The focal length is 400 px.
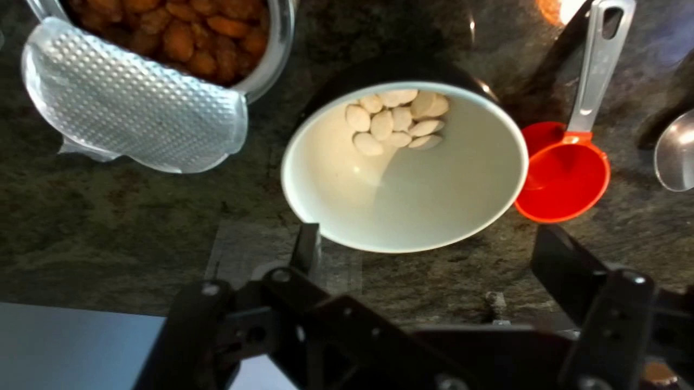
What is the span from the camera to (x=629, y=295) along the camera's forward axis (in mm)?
104

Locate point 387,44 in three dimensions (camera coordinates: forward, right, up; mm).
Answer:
(206, 19, 79)

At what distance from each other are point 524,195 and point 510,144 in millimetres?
85

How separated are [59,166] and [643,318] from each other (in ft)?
1.083

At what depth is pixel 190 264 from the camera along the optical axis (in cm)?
37.7

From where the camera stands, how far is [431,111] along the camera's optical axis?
0.211m

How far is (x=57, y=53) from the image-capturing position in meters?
0.138

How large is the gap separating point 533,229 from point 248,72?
0.871 feet

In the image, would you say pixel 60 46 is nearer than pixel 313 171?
Yes

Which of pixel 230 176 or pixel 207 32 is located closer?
pixel 207 32

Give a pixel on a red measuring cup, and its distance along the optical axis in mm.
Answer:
[566, 184], 245 mm

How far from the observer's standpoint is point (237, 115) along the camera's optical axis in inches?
6.19

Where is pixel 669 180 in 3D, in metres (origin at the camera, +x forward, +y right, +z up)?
(0.255, 0.204, 0.010)

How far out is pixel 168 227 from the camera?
33.0cm

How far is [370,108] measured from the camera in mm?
214

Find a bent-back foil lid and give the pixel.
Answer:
(136, 103)

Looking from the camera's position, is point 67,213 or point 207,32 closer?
point 207,32

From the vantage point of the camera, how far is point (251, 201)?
0.995 feet

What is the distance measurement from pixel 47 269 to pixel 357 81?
1.282ft
